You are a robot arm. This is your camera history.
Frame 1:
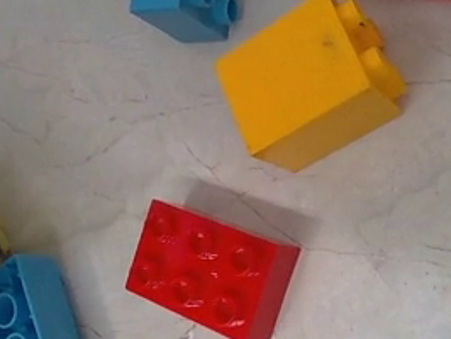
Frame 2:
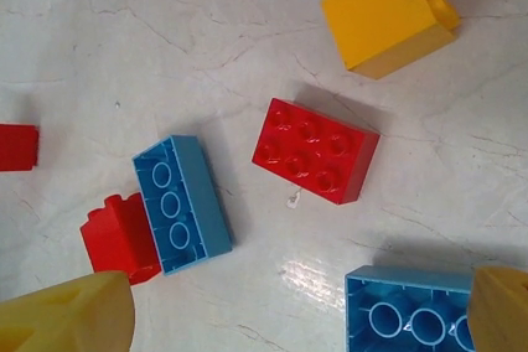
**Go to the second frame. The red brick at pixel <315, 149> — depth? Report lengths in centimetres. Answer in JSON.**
{"value_cm": 20.8}

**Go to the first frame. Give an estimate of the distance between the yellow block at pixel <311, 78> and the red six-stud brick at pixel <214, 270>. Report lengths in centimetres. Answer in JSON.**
{"value_cm": 6.4}

